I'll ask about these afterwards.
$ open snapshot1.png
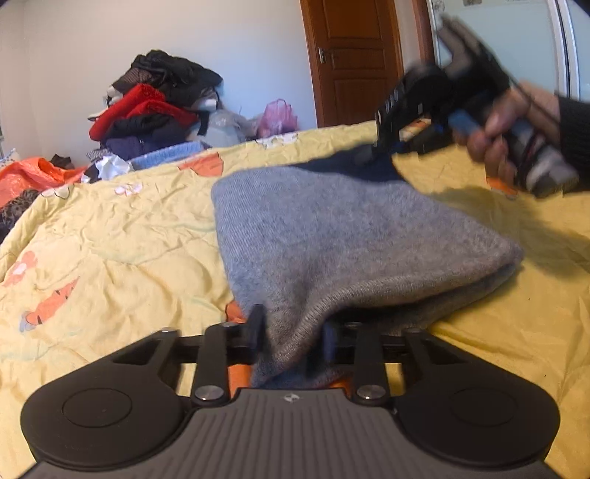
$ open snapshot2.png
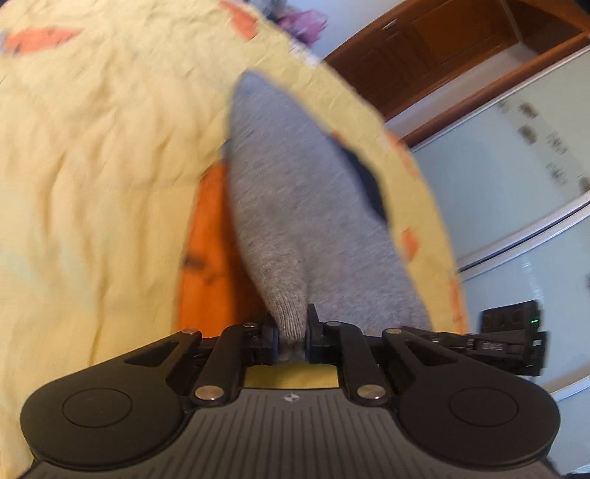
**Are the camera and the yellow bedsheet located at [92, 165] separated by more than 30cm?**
No

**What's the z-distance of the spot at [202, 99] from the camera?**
Roughly 22.7cm

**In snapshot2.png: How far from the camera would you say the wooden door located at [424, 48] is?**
Roughly 171.0cm

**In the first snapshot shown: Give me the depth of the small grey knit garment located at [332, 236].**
Roughly 18.4cm

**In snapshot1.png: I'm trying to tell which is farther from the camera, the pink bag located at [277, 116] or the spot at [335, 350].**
The pink bag located at [277, 116]

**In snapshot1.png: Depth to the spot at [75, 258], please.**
Roughly 28.0cm

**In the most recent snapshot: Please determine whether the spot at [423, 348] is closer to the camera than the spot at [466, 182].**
Yes

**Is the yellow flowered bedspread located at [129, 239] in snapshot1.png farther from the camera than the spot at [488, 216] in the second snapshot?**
No

